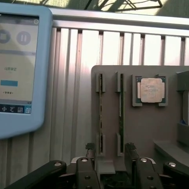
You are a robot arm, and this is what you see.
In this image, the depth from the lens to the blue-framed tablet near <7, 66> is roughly 0.252m.
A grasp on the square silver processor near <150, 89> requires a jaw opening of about 0.048m.
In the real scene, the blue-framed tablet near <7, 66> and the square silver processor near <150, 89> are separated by 0.244m, point to point.
